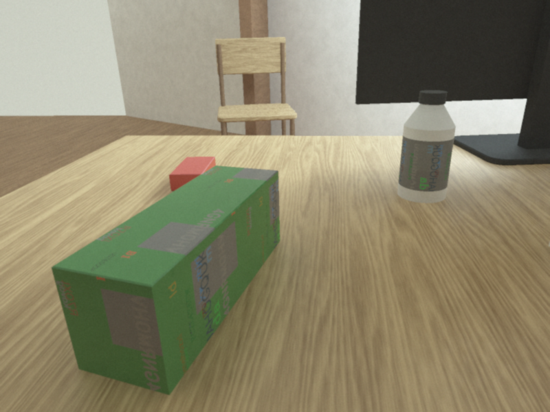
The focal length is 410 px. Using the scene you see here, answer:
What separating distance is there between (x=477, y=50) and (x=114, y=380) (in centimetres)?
66.7

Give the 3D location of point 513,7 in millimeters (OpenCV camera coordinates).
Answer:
(359, -300, 617)

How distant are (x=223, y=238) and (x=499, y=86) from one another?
0.590 meters

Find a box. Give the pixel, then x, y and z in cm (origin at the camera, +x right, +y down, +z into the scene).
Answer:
(168, 277), at (-5.8, 3.9, 22.4)

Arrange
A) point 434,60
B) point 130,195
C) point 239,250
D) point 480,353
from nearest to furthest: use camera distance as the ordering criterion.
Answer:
point 480,353 < point 239,250 < point 130,195 < point 434,60

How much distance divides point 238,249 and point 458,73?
0.526 m

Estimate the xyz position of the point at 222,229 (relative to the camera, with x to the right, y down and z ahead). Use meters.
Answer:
(-0.036, 0.016, 0.282)

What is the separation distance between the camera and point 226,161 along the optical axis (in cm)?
68.9

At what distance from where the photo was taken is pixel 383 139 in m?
0.805

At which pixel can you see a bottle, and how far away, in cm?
(426,150), 47.5 cm

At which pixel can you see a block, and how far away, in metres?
(190, 170), 0.565 metres

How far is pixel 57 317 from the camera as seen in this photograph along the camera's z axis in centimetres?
30.9

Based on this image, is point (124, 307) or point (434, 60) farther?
point (434, 60)

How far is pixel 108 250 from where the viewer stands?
9.68 inches

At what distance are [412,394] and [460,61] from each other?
0.571 metres

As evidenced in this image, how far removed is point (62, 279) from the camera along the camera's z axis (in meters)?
0.231

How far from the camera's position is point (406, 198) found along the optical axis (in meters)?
0.509

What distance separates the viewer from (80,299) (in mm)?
232

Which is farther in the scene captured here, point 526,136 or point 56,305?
point 526,136

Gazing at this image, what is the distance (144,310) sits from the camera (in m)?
0.218
